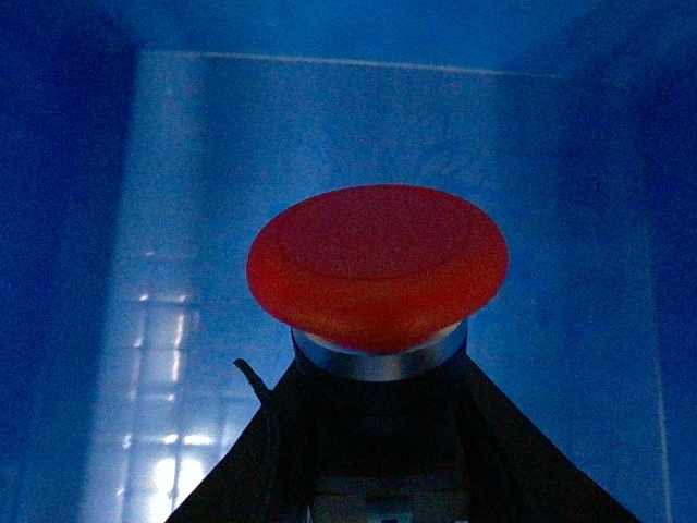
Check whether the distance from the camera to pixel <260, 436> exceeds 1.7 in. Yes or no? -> Yes
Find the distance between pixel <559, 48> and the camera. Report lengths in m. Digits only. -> 0.235
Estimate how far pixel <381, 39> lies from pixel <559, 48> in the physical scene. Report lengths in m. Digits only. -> 0.097
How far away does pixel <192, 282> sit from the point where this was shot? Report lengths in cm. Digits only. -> 22.6
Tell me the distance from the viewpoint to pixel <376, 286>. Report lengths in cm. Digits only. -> 6.1
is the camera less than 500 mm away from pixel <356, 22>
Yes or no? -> Yes
